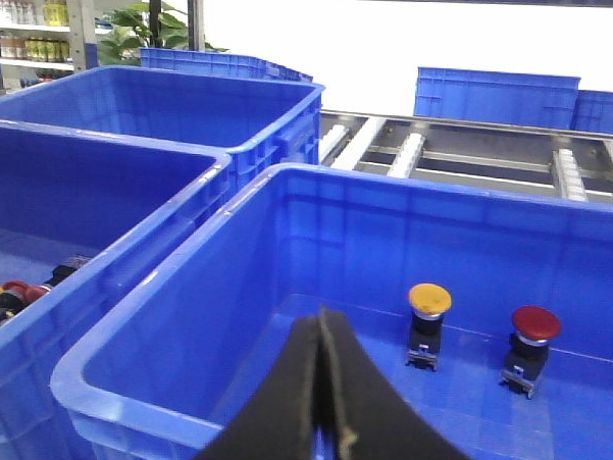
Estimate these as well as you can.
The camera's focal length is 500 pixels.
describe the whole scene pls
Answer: A dark gripper tip points into a blue plastic bin with two capped black parts standing near its back wall. Another blue bin on the left holds some dark and reddish parts, and more blue bins sit behind. Metal rails run behind the main bin, and there's a shelf with small items and some green leaves at the top left.
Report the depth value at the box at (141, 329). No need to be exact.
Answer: about 0.30 meters
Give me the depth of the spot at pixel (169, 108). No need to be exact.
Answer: about 0.83 meters
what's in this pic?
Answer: A wrist camera view of a blue bin holding two push-button-like parts, one with a yellow cap and one with a red cap, with more blue bins around it.
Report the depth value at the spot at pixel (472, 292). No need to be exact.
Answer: about 0.47 meters
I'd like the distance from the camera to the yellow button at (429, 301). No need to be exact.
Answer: about 0.43 meters
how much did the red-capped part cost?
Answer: Can't tell from the photo.
